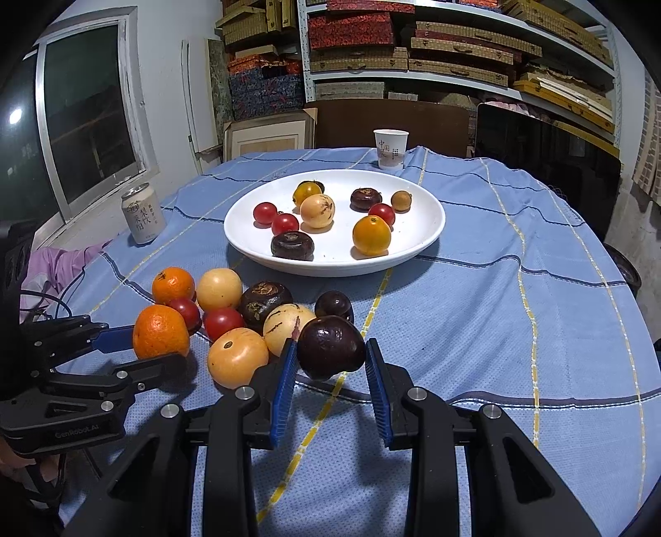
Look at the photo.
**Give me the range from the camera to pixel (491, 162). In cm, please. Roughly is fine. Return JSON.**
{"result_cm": 51}

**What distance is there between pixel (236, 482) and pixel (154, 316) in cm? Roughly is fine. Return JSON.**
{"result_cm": 14}

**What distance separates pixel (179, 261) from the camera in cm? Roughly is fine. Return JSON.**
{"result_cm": 28}

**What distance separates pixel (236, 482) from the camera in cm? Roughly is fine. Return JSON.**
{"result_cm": 4}

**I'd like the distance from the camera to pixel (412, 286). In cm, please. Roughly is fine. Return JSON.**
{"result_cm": 22}

